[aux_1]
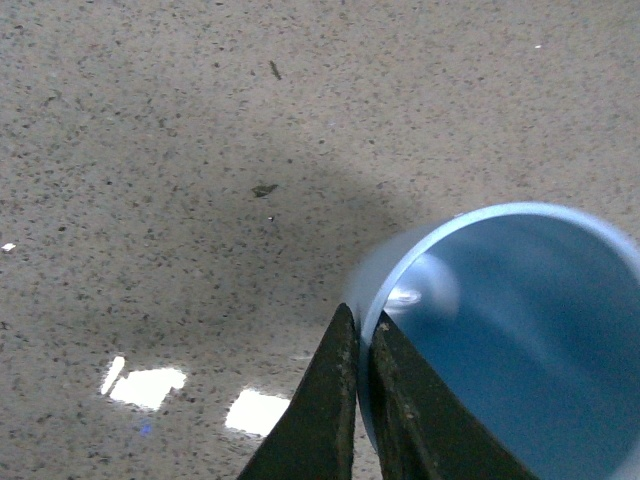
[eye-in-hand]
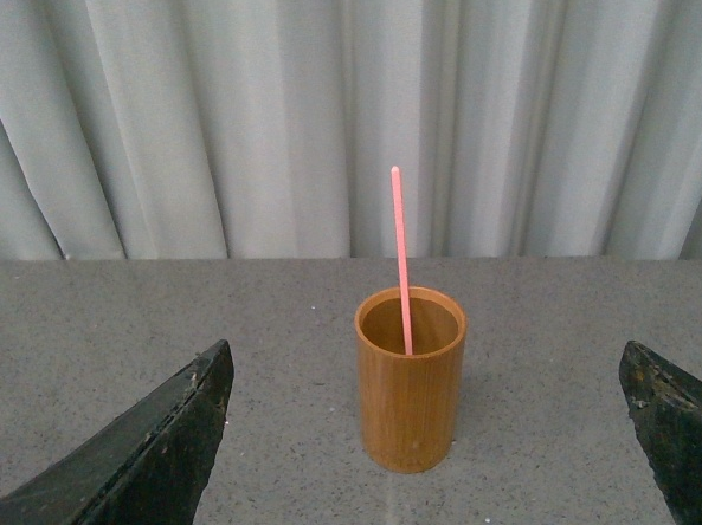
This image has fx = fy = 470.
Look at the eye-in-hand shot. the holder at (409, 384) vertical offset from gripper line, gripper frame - 17.9 cm down
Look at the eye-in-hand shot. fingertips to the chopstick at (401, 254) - 27.7 cm
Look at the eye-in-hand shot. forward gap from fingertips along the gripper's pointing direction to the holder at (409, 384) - 16.2 cm
